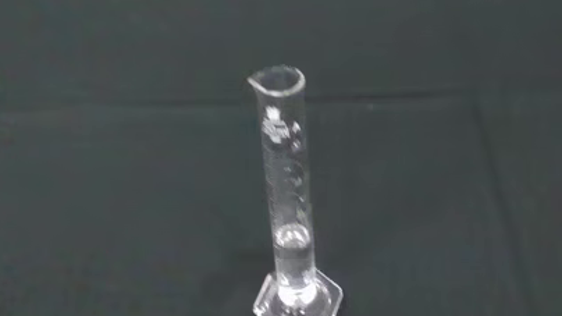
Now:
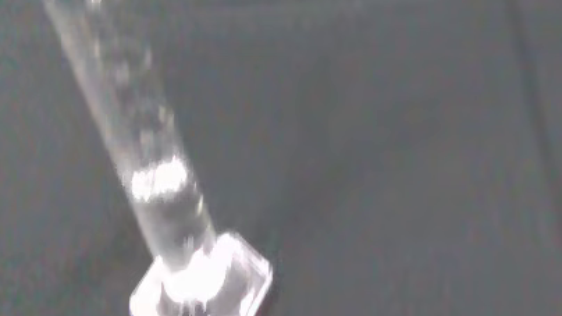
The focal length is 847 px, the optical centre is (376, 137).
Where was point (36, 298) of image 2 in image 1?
[189, 302]
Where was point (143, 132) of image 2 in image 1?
[298, 212]
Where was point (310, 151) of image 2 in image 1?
[351, 208]
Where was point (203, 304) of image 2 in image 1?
[302, 307]
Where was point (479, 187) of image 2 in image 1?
[462, 237]
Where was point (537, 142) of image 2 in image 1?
[496, 208]
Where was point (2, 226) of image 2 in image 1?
[152, 254]
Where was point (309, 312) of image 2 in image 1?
[366, 314]
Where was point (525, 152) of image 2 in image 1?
[489, 215]
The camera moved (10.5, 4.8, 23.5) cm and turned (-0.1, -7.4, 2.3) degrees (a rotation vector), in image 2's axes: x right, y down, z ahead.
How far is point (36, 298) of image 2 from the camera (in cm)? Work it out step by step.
Same point in image 1: (189, 302)
Lens distortion: small
Without the rotation = (189, 302) rotated by (0.1, 7.4, -2.3) degrees = (308, 302)
Parallax in x = 308 − 36 = 272 px
Pixels from centre = 308 − 376 = -68 px
Depth = (focal length × move right − pixels from centre × move ahead) ÷ parallax = (847 × 10.5 − (-68) × 23.5) ÷ 272 = (8893.5 − (-1598)) ÷ 272 = 10491.5 ÷ 272 = 38.6 cm
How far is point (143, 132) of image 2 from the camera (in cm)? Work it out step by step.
Same point in image 1: (298, 212)
Lens distortion: small
Without the rotation = (298, 212) rotated by (0.1, 7.4, -2.3) degrees = (411, 211)
Parallax in x = 411 − 143 = 268 px
Pixels from centre = 411 − 376 = 35 px
Depth = (focal length × move right − pixels from centre × move ahead) ÷ parallax = (847 × 10.5 − 35 × 23.5) ÷ 268 = (8893.5 − 822.5) ÷ 268 = 8071 ÷ 268 = 30.1 cm
